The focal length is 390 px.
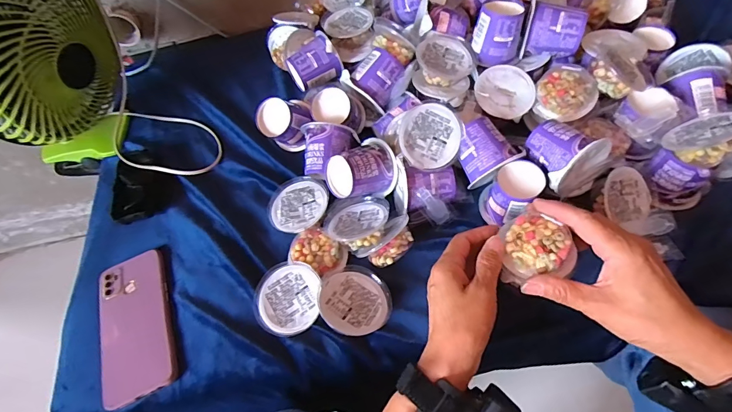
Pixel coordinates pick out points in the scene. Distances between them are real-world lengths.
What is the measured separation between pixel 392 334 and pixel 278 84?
427 millimetres

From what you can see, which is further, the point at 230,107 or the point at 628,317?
the point at 230,107

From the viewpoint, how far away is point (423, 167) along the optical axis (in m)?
0.420

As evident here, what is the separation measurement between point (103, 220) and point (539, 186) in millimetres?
542

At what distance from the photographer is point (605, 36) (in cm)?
47.5

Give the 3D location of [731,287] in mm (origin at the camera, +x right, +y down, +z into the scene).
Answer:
(360, 80, 381)

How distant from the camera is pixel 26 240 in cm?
113.9

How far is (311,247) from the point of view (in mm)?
426

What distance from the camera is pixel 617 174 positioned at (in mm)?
400

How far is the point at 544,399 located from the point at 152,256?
0.711m

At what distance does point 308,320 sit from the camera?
15.14 inches

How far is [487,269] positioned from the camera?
33.1 cm

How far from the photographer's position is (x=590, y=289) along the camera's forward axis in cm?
31.0

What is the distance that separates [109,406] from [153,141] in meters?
0.361

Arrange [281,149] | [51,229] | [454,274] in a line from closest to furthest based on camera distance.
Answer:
[454,274], [281,149], [51,229]

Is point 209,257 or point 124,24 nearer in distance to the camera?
point 209,257

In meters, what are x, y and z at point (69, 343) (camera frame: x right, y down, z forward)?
(-0.334, 0.154, 0.436)

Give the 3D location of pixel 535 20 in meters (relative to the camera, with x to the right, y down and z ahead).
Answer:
(0.190, -0.208, 0.433)

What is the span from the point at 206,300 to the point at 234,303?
35 mm

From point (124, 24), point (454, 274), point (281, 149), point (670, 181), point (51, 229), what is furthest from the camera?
point (51, 229)

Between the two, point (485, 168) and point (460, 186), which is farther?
point (460, 186)

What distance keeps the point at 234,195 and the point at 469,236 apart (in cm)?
30.3

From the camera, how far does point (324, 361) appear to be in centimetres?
39.0
